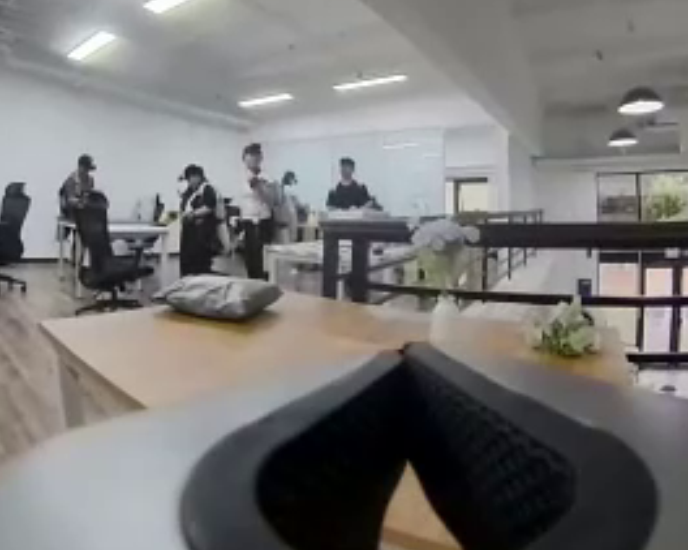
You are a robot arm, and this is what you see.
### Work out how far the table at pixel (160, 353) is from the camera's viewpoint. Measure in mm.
Estimated at 799mm.

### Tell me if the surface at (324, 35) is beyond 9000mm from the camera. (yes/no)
No

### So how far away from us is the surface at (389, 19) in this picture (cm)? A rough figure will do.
The camera is 177cm from the surface at (389, 19).

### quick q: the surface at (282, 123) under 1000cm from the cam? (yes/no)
Yes

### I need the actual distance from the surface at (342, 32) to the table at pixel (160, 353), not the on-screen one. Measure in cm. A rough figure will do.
approx 504cm

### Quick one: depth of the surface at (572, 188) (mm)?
Looks like 5960mm.

